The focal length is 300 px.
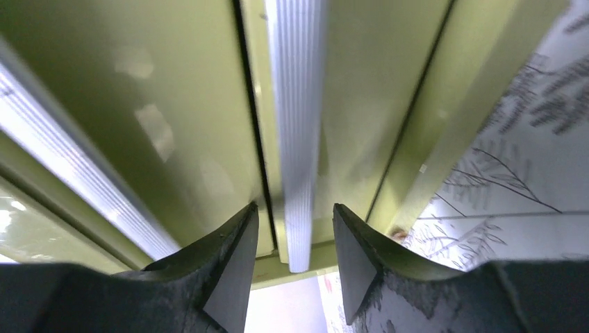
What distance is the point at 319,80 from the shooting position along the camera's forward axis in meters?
0.082

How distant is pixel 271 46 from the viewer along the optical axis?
2.84 inches

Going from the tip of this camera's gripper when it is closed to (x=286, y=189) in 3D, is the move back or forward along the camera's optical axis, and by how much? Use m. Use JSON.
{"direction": "back", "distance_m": 0.031}

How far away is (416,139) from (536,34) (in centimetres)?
5.0

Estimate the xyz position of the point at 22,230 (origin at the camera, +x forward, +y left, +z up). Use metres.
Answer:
(0.108, 0.099, -0.022)

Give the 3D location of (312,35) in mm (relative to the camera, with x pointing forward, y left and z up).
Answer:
(71, -4, 32)

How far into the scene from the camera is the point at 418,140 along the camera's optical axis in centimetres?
11.9

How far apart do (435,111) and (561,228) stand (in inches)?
2.00

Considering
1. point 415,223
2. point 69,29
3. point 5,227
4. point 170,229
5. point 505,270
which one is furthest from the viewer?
point 415,223

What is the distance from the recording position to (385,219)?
169 mm

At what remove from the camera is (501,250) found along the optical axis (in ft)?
0.360

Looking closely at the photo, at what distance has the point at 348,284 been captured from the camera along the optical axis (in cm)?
10.6

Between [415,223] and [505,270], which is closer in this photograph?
[505,270]

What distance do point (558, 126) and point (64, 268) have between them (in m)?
0.110

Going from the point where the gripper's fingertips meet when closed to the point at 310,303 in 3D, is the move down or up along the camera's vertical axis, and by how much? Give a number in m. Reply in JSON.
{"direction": "down", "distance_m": 0.318}

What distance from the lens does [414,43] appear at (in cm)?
9.1

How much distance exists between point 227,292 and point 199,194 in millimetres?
53

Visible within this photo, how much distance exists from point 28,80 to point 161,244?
8.6cm

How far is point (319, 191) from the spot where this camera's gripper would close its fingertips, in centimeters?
1.5

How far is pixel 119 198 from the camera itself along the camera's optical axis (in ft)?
0.343

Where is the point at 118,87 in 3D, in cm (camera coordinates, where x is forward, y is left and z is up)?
(8.3, 5.0, 2.3)

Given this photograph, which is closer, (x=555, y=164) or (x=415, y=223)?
(x=555, y=164)

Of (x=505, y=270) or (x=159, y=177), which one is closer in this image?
(x=505, y=270)

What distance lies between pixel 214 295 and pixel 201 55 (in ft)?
0.202

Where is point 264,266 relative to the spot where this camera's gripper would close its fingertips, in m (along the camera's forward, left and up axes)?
(0.043, 0.020, -0.044)

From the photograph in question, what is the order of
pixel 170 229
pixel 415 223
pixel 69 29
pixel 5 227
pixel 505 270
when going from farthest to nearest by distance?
pixel 415 223, pixel 170 229, pixel 5 227, pixel 69 29, pixel 505 270

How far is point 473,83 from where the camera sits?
9.0 centimetres
